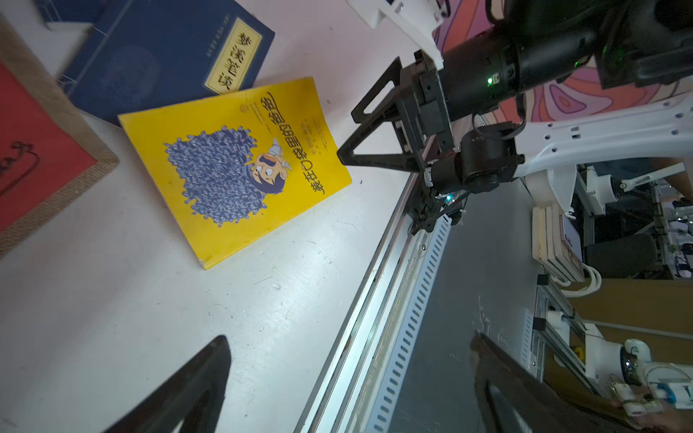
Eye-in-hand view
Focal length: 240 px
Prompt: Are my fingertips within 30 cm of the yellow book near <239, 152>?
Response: Yes.

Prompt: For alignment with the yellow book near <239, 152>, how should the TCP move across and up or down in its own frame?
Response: Left by 11.6 cm; up by 2.5 cm.

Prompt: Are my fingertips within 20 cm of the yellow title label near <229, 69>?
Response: No.

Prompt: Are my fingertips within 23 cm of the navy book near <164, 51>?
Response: No.

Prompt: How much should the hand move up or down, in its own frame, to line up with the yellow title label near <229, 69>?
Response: Up by 10.0 cm.

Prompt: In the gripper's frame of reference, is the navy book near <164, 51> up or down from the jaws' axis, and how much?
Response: Up by 11.4 cm.

